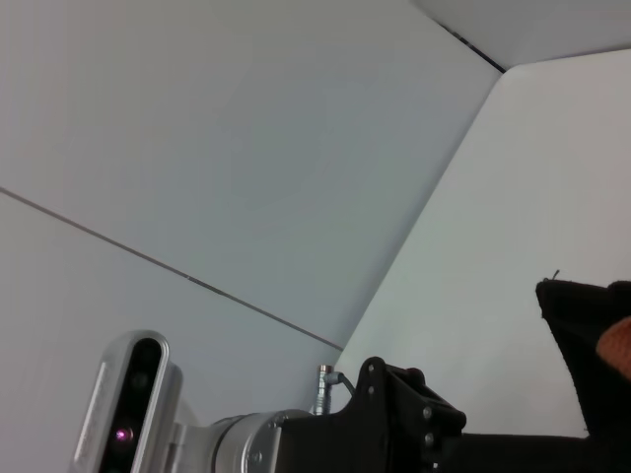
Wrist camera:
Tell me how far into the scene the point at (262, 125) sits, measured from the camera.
704 millimetres

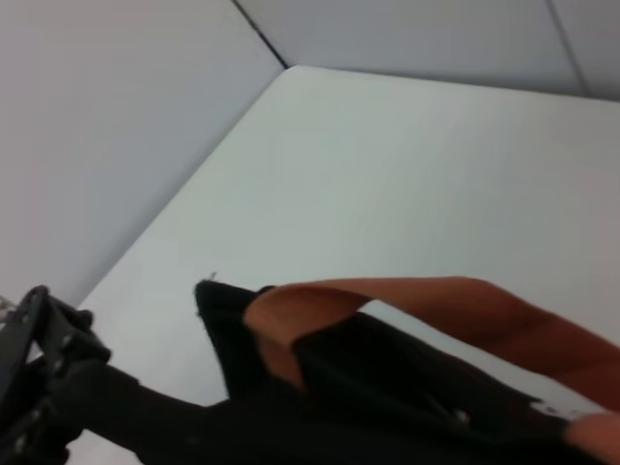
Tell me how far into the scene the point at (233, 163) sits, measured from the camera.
754 millimetres

